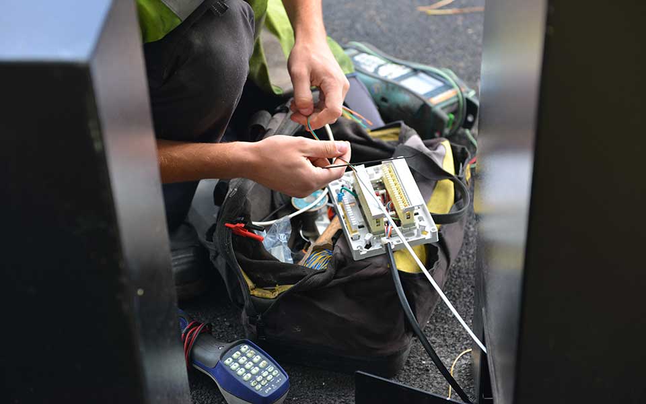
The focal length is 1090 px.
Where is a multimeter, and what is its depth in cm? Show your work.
Location: (414, 92)
Edge pixels: (344, 49), (474, 123)
Span in the image = √((474 − 344)² + (123 − 49)²) = 150 px
Physical span ≈ 29.7 cm
Depth = focal length × physical span ÷ span in the image = 1090 × 29.7 ÷ 150 = 215.8 cm
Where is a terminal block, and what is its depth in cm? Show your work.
Location: (371, 212)
Edge pixels: (329, 185), (437, 232)
Span in the image = √((437 − 329)² + (232 − 185)²) = 118 px
Physical span ≈ 18.7 cm
Depth = focal length × physical span ÷ span in the image = 1090 × 18.7 ÷ 118 = 172.7 cm
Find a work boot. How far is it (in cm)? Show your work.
Location: (188, 262)
Edge pixels: (184, 222), (192, 297)
Span in the image = √((192 − 184)² + (297 − 222)²) = 75 px
Physical span ≈ 12.8 cm
Depth = focal length × physical span ÷ span in the image = 1090 × 12.8 ÷ 75 = 186.0 cm
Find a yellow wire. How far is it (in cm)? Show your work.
Location: (454, 365)
Edge pixels: (447, 397), (465, 349)
Span in the image = √((465 − 447)² + (397 − 349)²) = 51 px
Physical span ≈ 8.2 cm
Depth = focal length × physical span ÷ span in the image = 1090 × 8.2 ÷ 51 = 175.3 cm
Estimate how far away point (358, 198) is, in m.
1.766
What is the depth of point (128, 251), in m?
1.175
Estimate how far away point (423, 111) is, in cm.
212.0
